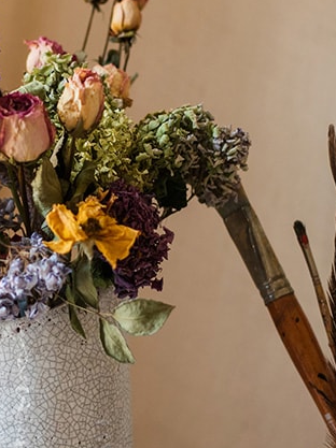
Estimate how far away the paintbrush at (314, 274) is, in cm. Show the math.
Edges: (295, 220), (331, 337)
Real size parallel to the image plane ≈ 9.1 cm
Apparent size = sqrt((331 - 295)^2 + (337 - 220)^2) = 122 px
Focal length ≈ 1220 px
Depth = focal length * real size / apparent size = 1220 * 9.1 / 122 = 91.0 cm
